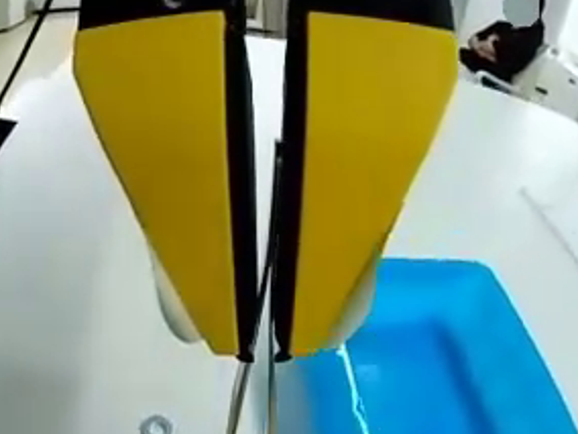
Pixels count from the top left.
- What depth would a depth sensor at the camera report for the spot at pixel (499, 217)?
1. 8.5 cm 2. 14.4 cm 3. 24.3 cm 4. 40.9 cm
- 4. 40.9 cm
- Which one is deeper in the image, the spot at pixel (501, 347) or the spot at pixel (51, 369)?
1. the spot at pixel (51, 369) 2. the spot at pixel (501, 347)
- 2. the spot at pixel (501, 347)
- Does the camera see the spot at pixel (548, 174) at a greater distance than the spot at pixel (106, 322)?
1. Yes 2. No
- 1. Yes
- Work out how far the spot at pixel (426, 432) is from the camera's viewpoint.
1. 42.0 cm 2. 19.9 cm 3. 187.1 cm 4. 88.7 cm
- 2. 19.9 cm
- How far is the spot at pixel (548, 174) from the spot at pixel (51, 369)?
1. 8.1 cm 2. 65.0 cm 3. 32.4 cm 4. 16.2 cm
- 2. 65.0 cm
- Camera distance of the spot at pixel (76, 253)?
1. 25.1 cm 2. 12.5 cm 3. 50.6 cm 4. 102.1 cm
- 1. 25.1 cm
